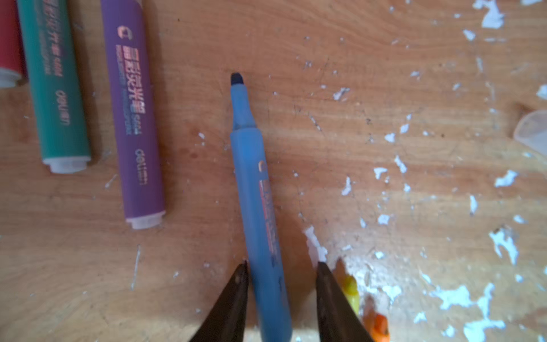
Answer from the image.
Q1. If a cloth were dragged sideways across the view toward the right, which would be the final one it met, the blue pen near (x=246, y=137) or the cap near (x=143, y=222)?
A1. the blue pen

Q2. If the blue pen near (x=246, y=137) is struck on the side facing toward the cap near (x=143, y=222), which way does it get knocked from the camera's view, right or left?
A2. right

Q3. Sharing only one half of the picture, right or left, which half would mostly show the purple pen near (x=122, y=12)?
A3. left

